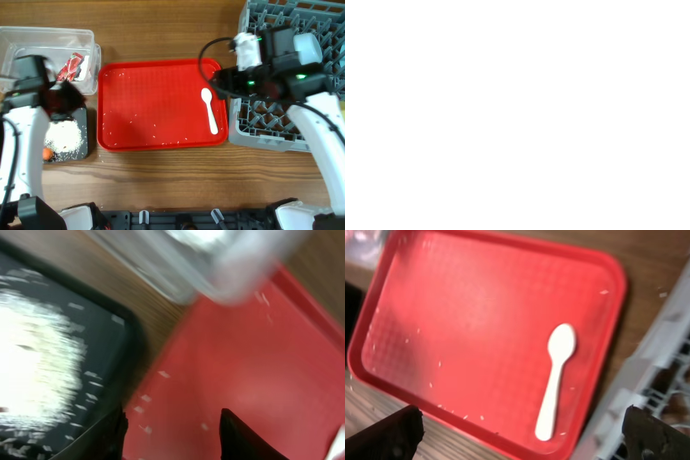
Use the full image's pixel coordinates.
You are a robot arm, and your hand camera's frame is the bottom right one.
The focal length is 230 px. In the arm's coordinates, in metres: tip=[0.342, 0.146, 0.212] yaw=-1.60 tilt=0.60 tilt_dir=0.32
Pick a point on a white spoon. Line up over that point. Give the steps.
White spoon: pixel (555, 380)
Spot straight below the gripper: (559, 379)
Error right in the picture ≈ -0.005 m
Error up in the picture ≈ 0.000 m
Picture right, in the arm's axes = (cos(yaw), sin(yaw)) = (cos(-1.60), sin(-1.60)) = (-0.029, -1.000)
Picture up, in the arm's axes = (-sin(yaw), cos(yaw)) = (1.000, -0.029)
Move = error right × picture right + error up × picture up = -0.005 × (-0.029, -1.000) + 0.000 × (1.000, -0.029) = (0.000, 0.005) m
New position = tip + move = (0.342, 0.146) + (0.000, 0.005) = (0.342, 0.151) m
Distance to move = √(0.000² + 0.005²) = 0.005 m
Already lined up (within 0.02 m)? 0.005 < 0.02, so yes
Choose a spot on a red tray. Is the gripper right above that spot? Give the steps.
Red tray: pixel (475, 307)
Spot straight below the gripper: (559, 379)
Error right in the picture ≈ -0.128 m
Error up in the picture ≈ 0.108 m
Picture right, in the arm's axes = (cos(yaw), sin(yaw)) = (cos(-1.60), sin(-1.60)) = (-0.029, -1.000)
Picture up, in the arm's axes = (-sin(yaw), cos(yaw)) = (1.000, -0.029)
Move = error right × picture right + error up × picture up = -0.128 × (-0.029, -1.000) + 0.108 × (1.000, -0.029) = (0.112, 0.125) m
New position = tip + move = (0.342, 0.146) + (0.112, 0.125) = (0.454, 0.271) m
Distance to move = √(0.112² + 0.125²) = 0.168 m
Lined up (within 0.02 m)? 0.168 ≥ 0.02, so no
